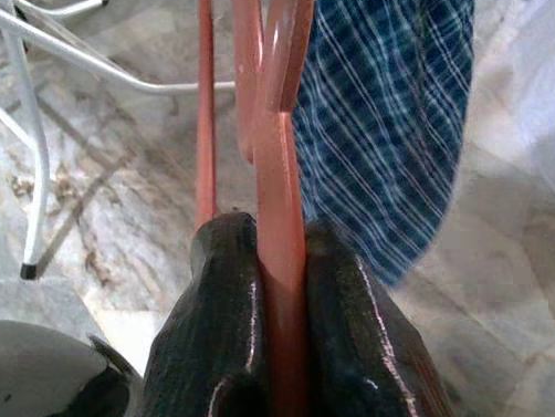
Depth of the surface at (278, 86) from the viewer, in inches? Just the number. 3.6
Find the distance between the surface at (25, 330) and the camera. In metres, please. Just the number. 0.322
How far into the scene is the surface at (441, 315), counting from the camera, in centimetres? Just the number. 72.6
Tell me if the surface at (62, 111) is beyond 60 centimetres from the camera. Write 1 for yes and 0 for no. 1
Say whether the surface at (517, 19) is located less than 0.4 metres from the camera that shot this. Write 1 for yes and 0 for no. 0
